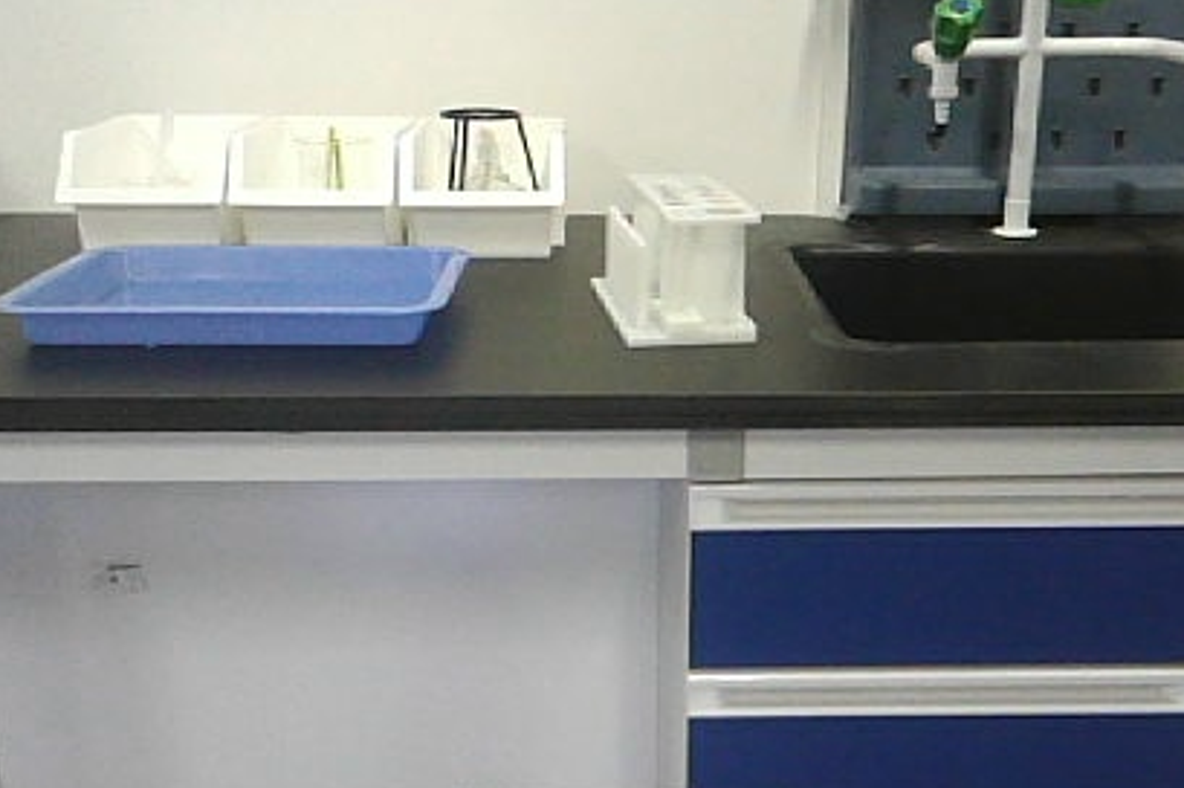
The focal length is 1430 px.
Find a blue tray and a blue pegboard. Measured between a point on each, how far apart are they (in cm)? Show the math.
Blue tray: at (195, 282), depth ≈ 125.3 cm
Blue pegboard: at (1121, 143), depth ≈ 158.9 cm
Gap in the image plane ≈ 94.5 cm
Depth gap = 158.9 − 125.3 = 33.6 cm
Total distance = √(gap in the image plane² + depth gap²) = √(94.5² + 33.6²) = 100.3 cm
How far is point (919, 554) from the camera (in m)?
1.01
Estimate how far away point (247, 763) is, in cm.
146.2
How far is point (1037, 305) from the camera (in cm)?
146.6
